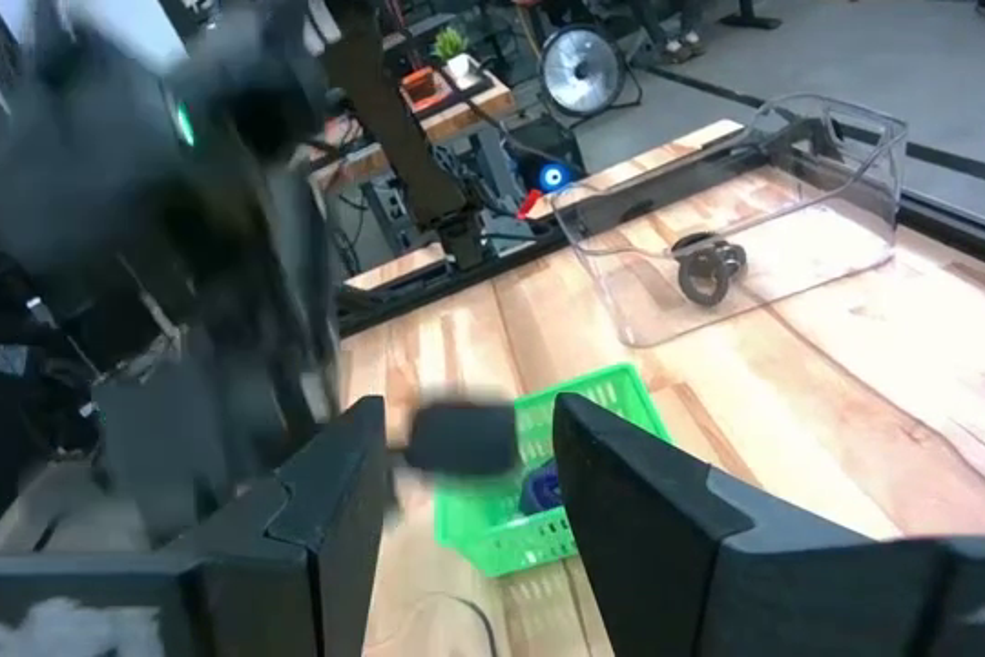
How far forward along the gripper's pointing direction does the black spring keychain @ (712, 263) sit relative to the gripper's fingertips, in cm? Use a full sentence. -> To be level with the black spring keychain @ (712, 263), the gripper must still advance 35.9 centimeters.
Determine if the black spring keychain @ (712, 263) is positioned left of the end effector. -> no
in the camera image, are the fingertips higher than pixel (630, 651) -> Yes.
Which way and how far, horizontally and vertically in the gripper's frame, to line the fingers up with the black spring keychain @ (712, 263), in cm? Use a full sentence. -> The sideways and vertical offset from the gripper's axis to the black spring keychain @ (712, 263) is 21.6 centimeters to the right and 6.3 centimeters down.
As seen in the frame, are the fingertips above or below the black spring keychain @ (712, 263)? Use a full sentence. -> The fingertips appear below the black spring keychain @ (712, 263) in the frame.
